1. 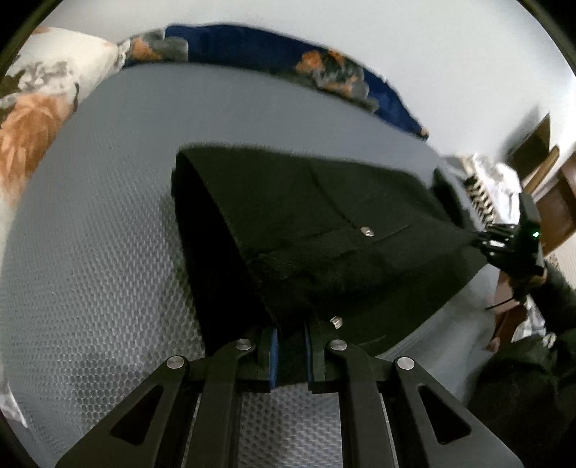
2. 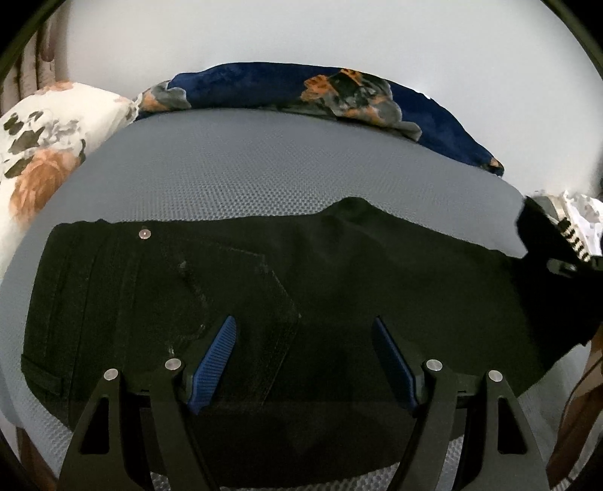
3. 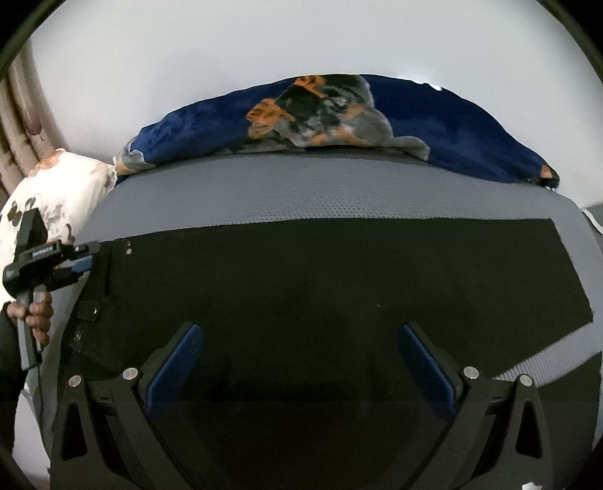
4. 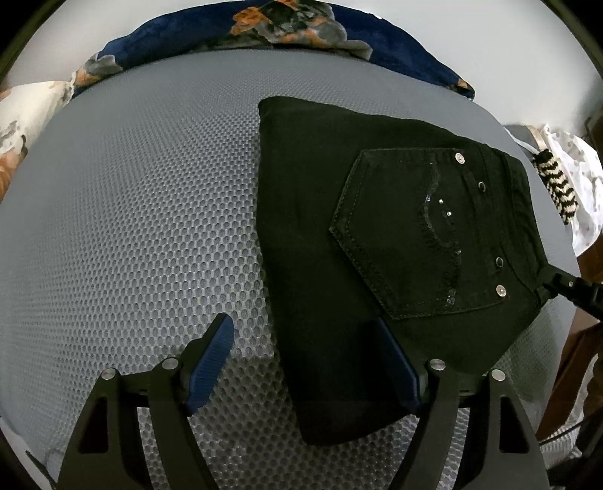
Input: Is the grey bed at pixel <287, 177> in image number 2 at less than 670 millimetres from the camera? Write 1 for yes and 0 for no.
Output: 1
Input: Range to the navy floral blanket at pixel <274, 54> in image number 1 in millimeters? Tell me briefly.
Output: Somewhere near 344 millimetres.
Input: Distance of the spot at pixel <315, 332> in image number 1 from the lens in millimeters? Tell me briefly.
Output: Roughly 86 millimetres from the viewpoint.
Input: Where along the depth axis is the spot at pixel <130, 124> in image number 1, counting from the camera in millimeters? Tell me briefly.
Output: 199 millimetres or so.
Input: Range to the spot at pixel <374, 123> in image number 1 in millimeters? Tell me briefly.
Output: 507 millimetres or so.
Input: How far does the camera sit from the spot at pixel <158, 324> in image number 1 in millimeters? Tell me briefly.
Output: Its depth is about 137 millimetres.
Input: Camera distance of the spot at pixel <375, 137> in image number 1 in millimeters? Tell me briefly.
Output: About 457 millimetres.
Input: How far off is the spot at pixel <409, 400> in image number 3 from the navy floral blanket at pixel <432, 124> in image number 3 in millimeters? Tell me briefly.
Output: It comes to 342 millimetres.
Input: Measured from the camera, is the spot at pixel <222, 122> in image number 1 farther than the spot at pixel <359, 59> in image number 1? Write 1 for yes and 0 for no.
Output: 0
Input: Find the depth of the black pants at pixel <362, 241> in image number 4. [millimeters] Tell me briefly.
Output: It's 118 millimetres away.
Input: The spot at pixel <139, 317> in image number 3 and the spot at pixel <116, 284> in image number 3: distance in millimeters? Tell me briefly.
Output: Best guess: 77 millimetres.
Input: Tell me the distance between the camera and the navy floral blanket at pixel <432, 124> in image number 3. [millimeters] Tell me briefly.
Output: 257 millimetres.
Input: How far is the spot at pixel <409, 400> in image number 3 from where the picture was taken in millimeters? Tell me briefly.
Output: It's roughly 138 millimetres from the lens.
